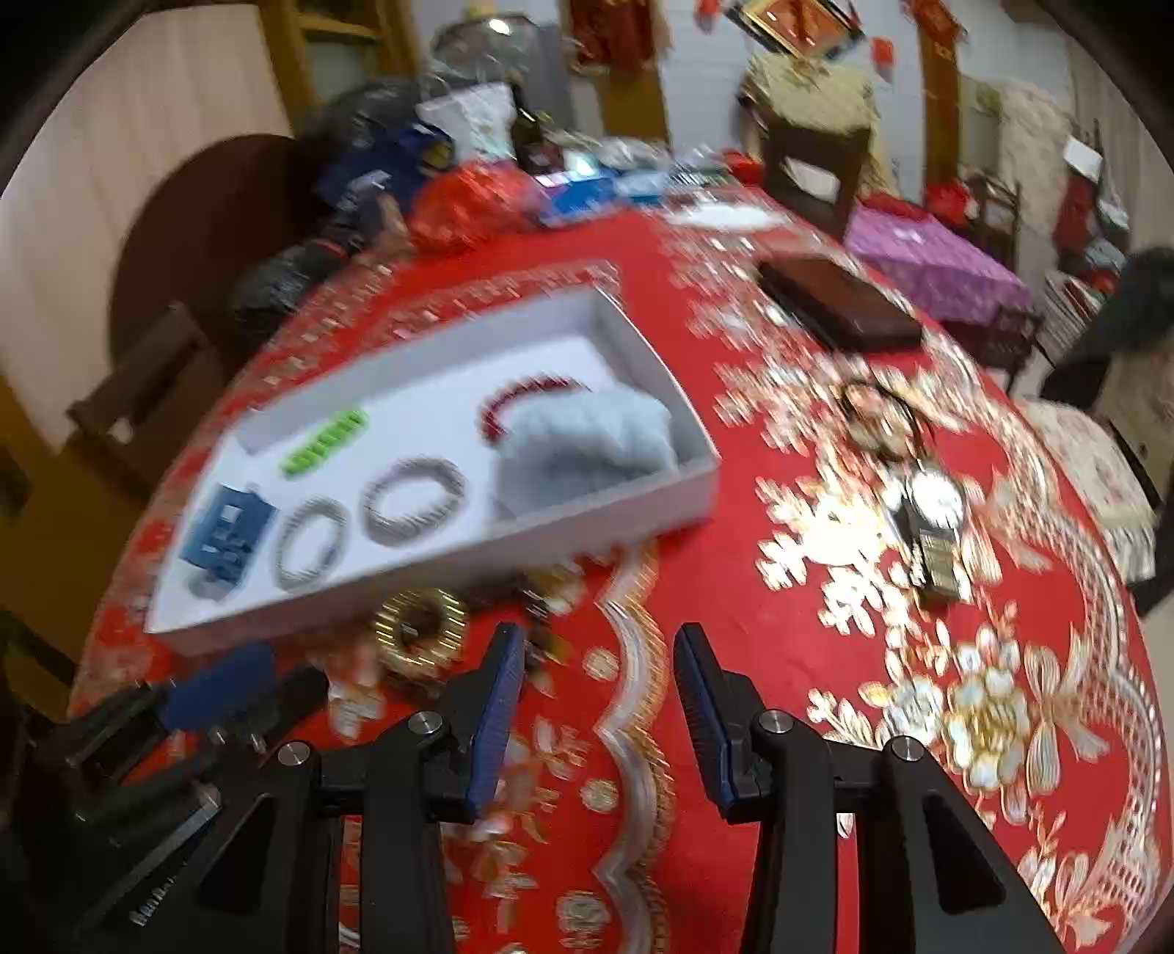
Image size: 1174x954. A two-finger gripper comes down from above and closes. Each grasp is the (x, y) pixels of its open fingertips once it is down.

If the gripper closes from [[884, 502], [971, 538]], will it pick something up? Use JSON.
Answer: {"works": true}

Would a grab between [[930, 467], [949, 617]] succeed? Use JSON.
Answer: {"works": true}

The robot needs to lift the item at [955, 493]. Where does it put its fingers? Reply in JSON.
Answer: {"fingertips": [[876, 510], [981, 534]]}

